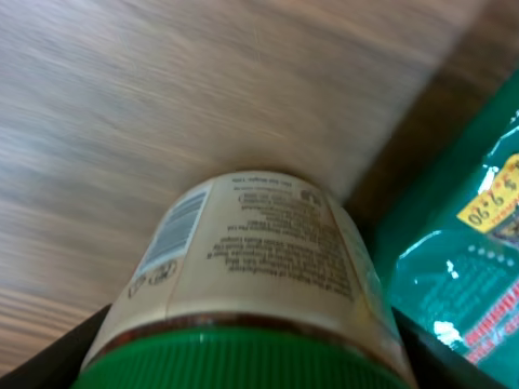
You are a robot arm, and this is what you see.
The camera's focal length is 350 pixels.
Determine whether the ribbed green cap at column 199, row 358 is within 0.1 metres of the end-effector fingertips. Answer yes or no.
Yes.

